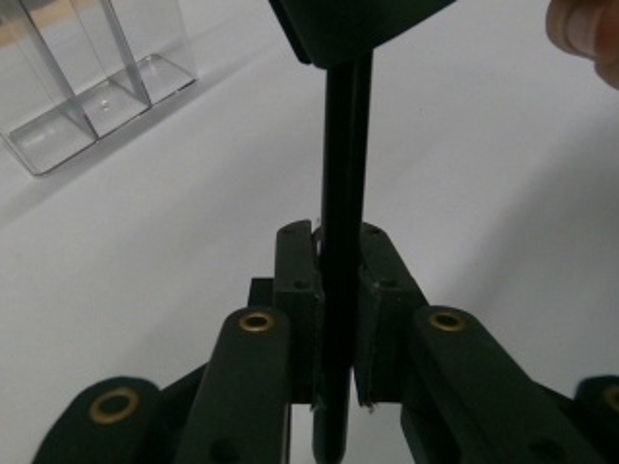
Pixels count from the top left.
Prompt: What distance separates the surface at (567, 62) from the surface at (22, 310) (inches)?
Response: 13.8

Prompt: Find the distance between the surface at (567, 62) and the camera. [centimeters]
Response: 28.3

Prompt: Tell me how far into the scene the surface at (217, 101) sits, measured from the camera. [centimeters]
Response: 27.8

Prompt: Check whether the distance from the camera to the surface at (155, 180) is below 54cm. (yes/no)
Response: Yes.

